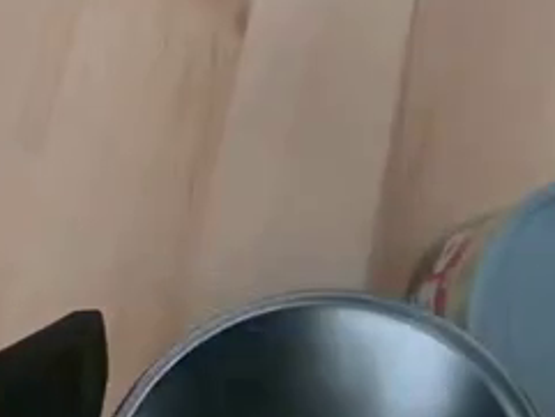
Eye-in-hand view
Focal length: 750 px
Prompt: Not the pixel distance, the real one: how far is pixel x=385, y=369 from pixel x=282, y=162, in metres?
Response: Taking depth into account, pixel x=385, y=369 and pixel x=282, y=162 are 0.107 metres apart.

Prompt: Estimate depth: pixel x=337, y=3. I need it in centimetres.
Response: Relative to the camera, pixel x=337, y=3 sits at a depth of 21.5 centimetres.

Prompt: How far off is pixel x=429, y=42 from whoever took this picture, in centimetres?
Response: Measured from the camera, pixel x=429, y=42 is 21.6 centimetres away.

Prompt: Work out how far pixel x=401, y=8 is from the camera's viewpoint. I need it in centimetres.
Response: The estimated depth of pixel x=401, y=8 from the camera is 21.7 centimetres.

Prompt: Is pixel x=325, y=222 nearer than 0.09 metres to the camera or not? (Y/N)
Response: N.

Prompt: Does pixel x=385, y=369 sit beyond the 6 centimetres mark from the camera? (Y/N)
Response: Y.

